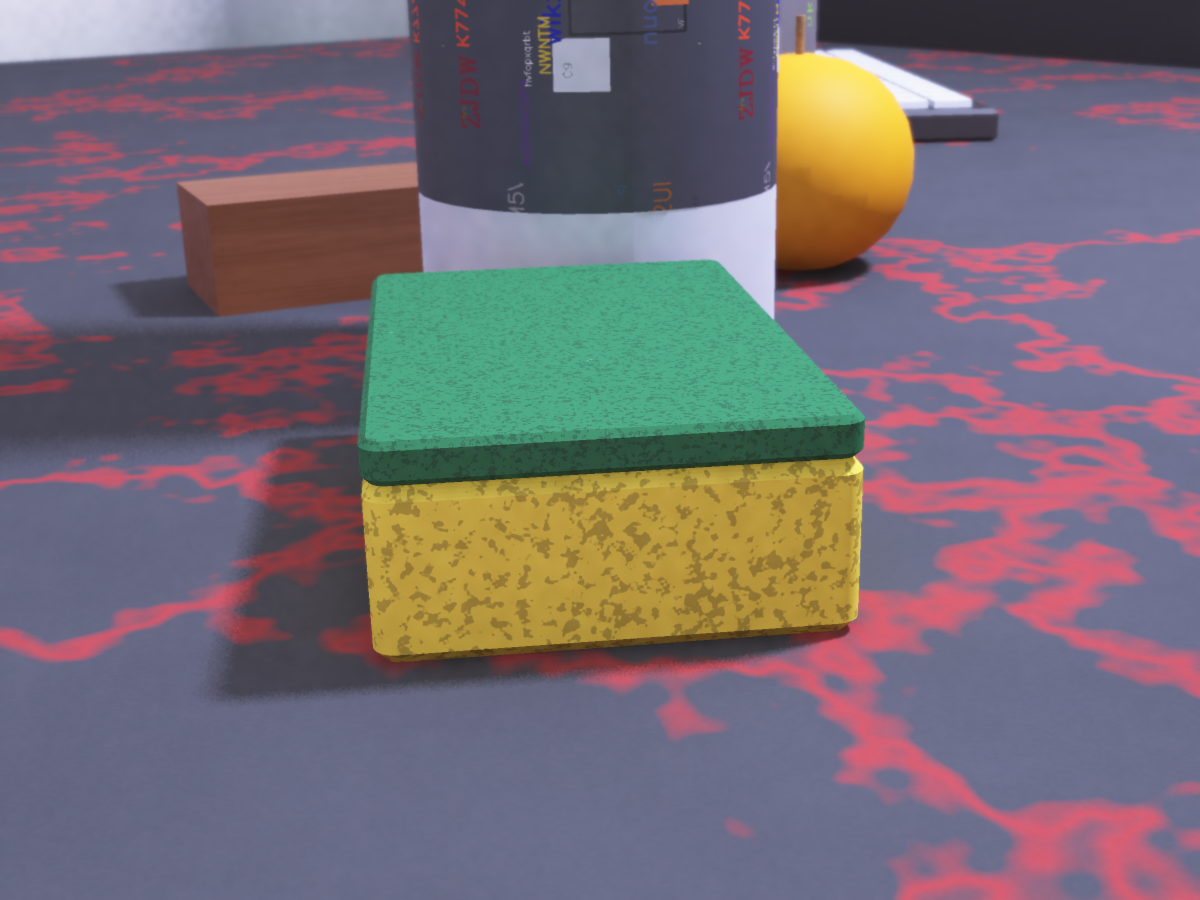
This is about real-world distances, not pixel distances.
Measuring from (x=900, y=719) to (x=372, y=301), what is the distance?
0.126m

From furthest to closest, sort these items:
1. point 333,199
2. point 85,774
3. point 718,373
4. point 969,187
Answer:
point 969,187 > point 333,199 > point 718,373 > point 85,774

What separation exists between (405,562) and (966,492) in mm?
107

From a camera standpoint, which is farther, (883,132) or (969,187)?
(969,187)

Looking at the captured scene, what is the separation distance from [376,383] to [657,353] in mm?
42

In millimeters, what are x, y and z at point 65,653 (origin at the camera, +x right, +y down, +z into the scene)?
(-72, 28, 208)

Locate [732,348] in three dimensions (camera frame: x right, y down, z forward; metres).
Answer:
(0.020, -0.015, 0.230)

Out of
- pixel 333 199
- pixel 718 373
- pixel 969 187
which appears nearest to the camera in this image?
pixel 718 373

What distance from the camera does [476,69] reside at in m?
0.289

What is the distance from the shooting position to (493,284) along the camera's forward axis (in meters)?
0.275

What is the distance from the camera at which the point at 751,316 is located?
0.816 ft

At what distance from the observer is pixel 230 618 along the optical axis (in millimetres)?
217

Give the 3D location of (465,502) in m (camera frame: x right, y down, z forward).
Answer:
(-0.017, 0.007, 0.195)

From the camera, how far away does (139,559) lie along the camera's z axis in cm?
23.8

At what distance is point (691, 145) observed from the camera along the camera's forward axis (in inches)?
11.47

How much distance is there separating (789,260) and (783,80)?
47mm

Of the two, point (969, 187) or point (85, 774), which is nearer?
point (85, 774)

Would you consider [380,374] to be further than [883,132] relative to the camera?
No

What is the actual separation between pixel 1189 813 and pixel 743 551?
0.207 feet

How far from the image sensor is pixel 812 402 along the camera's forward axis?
0.668 feet

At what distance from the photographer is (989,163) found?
0.604 metres

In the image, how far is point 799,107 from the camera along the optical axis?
392 millimetres

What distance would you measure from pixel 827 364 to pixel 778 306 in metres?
0.055
